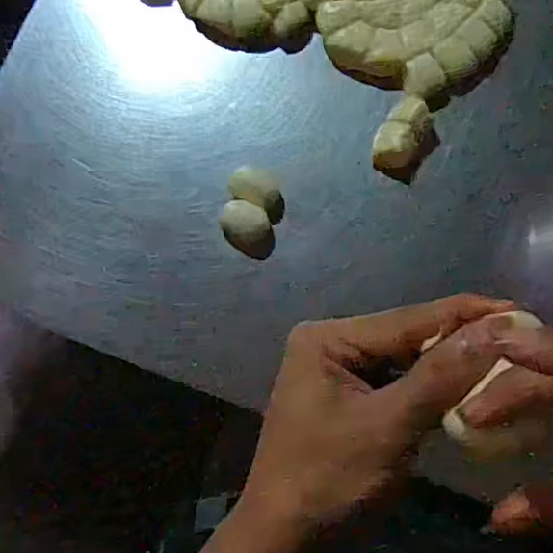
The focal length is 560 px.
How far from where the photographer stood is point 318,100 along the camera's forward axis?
22.45 inches

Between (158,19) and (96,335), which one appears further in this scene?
(158,19)

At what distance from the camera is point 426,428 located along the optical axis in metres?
0.23

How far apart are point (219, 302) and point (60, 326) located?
0.14m

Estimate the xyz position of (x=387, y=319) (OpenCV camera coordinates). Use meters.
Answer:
(0.047, 0.018, 0.235)

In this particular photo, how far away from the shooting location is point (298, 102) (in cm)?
57.1

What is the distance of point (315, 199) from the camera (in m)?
0.56

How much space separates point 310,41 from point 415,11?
0.11 meters

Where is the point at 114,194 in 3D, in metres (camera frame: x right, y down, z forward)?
(-0.154, -0.079, 0.534)

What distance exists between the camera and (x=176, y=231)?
539 millimetres

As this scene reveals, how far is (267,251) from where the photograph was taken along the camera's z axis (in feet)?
1.79

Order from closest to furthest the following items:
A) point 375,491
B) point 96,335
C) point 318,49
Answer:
point 375,491, point 96,335, point 318,49

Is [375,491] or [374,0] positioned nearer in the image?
[375,491]

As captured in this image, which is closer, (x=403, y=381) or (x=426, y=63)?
(x=403, y=381)

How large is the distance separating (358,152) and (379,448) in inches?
15.16

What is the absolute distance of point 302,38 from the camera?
574mm

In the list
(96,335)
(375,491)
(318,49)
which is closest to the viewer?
(375,491)

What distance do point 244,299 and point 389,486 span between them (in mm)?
326

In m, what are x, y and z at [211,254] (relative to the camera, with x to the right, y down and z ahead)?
(-0.062, -0.022, 0.541)

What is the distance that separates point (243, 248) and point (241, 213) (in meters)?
0.03

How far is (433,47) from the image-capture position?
1.794 ft

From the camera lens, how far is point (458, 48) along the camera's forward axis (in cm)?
54.2

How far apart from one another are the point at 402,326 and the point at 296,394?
0.174 ft
